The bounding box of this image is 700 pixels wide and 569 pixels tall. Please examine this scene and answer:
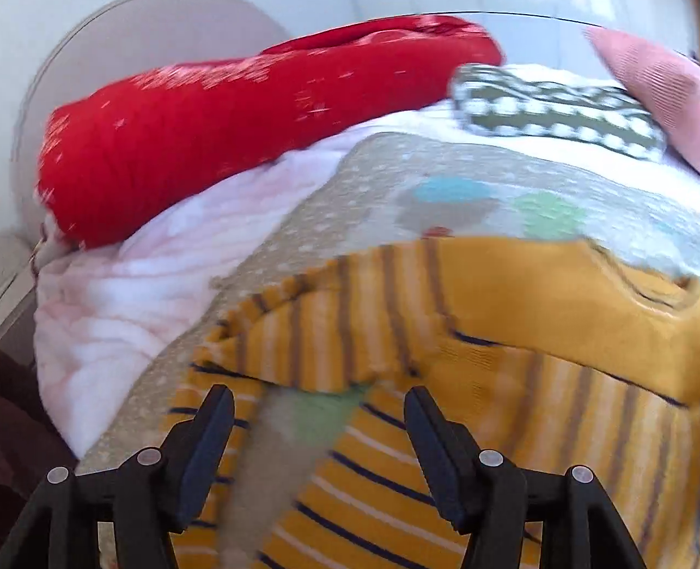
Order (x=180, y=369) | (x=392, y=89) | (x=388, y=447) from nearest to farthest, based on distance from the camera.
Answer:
(x=388, y=447) < (x=180, y=369) < (x=392, y=89)

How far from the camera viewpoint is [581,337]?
211 millimetres

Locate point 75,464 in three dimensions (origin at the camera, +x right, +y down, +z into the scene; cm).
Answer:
(-28.2, 18.6, 22.3)

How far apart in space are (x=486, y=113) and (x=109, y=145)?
2.052 feet

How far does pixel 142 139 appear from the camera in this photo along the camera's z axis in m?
0.445

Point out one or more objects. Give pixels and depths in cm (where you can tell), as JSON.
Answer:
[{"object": "sweater", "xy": [515, 363], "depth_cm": 21.3}, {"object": "pink pillow", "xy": [679, 107]}, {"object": "green spotted cushion", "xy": [559, 107], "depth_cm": 41.7}]

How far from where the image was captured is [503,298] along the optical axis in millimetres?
255

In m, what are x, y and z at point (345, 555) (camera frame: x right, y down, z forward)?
(0.002, 0.149, 0.141)

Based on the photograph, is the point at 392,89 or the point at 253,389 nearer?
the point at 253,389

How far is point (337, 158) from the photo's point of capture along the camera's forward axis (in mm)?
509

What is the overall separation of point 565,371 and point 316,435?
183 millimetres

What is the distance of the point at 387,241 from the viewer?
0.347 meters

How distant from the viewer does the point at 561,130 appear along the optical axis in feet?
1.418

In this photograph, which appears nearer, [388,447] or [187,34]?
[388,447]

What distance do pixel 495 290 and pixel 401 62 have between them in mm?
563

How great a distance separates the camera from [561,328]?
222mm

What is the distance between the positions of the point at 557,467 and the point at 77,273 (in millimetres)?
630

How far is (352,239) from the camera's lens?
36.0cm
